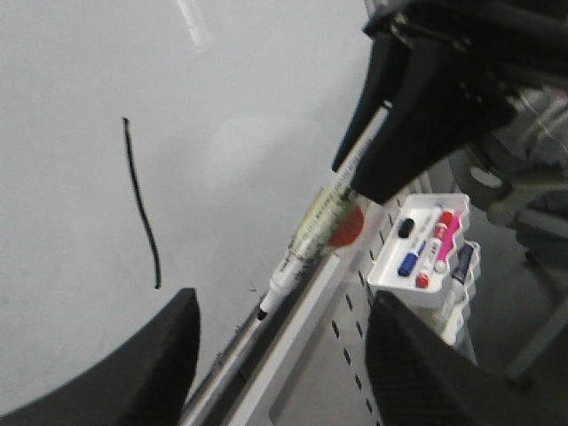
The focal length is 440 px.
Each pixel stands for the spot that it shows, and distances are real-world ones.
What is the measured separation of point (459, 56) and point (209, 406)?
256 mm

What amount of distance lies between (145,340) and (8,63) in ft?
0.617

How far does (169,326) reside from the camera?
3.50 inches

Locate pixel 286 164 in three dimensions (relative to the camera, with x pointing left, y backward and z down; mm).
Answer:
(-2, -388, -27)

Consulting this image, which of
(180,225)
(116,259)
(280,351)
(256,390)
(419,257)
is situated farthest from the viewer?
(419,257)

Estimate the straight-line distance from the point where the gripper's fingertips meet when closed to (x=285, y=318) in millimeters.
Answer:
274

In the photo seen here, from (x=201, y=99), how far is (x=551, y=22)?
217mm

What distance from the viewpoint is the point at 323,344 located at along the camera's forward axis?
1.414ft

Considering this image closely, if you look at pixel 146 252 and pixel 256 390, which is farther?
pixel 256 390

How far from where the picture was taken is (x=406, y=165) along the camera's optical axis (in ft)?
0.652

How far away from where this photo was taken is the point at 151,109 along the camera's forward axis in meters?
0.275

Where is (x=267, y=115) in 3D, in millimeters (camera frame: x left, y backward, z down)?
(14, -372, -68)

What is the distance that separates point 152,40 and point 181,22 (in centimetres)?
3.3

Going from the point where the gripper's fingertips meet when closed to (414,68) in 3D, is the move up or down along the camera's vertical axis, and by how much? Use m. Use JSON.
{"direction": "up", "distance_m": 0.086}

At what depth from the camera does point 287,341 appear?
370mm

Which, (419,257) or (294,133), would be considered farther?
(419,257)

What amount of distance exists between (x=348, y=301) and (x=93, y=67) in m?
0.349

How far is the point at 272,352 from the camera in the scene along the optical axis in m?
0.361

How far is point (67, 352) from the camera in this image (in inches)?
8.66

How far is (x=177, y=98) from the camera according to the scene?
293 millimetres

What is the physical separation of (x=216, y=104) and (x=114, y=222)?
0.393ft

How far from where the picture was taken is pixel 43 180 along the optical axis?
218mm

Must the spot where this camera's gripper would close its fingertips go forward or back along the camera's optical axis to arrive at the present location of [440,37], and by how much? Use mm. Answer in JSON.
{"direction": "forward", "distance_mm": 61}

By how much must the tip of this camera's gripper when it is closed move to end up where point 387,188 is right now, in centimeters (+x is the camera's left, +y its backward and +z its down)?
(-4.8, -8.7, -3.6)

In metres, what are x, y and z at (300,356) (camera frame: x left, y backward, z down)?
(-0.014, -0.394, 0.144)

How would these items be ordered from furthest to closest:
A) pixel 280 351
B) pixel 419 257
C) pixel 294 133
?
pixel 419 257
pixel 294 133
pixel 280 351

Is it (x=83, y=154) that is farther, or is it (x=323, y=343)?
(x=323, y=343)
